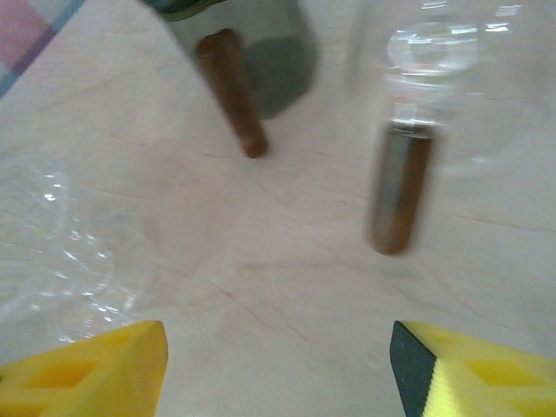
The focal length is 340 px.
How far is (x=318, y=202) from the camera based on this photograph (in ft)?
0.708

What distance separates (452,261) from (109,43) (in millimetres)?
413

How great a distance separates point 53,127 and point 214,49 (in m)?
0.280

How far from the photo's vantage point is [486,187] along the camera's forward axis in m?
0.185

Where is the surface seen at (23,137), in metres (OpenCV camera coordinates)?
(-0.272, -0.078, 0.368)

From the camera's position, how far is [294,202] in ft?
0.727

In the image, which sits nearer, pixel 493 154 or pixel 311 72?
pixel 493 154

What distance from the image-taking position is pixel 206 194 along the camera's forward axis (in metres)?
0.249

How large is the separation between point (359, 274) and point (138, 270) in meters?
0.153

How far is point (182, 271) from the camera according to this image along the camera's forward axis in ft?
0.752

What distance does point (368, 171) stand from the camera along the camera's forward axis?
0.698 ft

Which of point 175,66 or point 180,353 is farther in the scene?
point 175,66

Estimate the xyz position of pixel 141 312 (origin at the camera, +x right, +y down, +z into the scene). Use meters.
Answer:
(-0.089, 0.069, 0.227)

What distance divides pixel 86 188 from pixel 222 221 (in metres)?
0.147

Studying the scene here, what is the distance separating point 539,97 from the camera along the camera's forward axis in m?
0.195

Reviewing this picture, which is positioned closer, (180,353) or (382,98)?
(180,353)

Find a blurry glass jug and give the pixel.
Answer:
(407, 130)

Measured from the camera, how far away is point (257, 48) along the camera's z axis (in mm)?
210
